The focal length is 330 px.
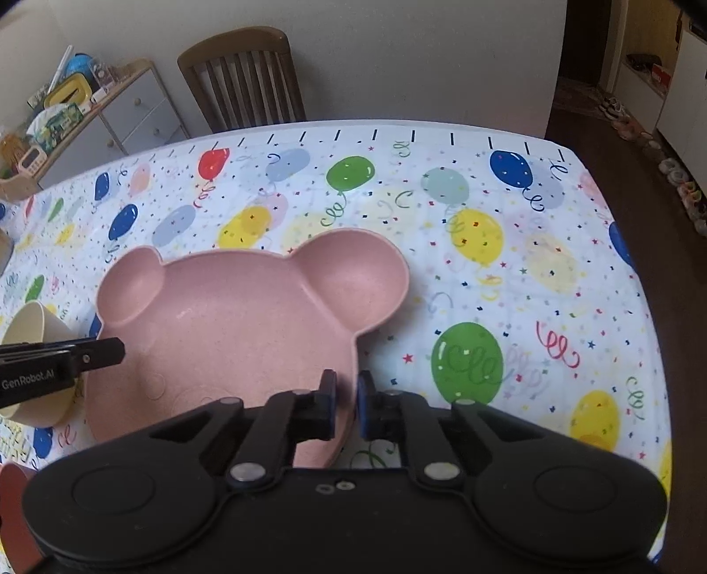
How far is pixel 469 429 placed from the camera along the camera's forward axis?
0.073 meters

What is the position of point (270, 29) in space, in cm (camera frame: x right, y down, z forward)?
(-18.9, -67.8, 59.9)

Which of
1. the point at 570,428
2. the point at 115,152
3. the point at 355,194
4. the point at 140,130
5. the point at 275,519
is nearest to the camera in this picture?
the point at 275,519

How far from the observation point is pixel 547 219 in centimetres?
21.7

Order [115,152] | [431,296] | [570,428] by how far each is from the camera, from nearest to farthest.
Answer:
[570,428] → [431,296] → [115,152]

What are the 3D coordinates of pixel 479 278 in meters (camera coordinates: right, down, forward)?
(0.087, -0.014, 0.203)

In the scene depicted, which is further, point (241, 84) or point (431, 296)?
point (241, 84)

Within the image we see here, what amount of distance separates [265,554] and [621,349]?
0.754 ft

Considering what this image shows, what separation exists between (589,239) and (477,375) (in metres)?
0.149

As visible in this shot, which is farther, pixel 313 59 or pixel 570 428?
pixel 313 59

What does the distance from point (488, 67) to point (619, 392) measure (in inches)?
37.41

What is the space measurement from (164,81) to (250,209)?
105.1cm

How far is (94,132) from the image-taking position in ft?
2.042

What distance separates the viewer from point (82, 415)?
19.4 cm

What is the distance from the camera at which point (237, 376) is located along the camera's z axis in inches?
6.75

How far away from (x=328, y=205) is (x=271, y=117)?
0.858m

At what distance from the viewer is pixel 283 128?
0.325 metres

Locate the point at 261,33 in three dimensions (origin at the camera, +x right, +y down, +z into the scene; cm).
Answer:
(-21.9, -68.8, 61.8)

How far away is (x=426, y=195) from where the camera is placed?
0.799ft

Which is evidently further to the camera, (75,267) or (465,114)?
(465,114)

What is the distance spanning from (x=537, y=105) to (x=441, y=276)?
0.982 meters

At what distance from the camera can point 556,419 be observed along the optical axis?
15.1 centimetres

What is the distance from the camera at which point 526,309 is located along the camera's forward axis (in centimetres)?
18.7
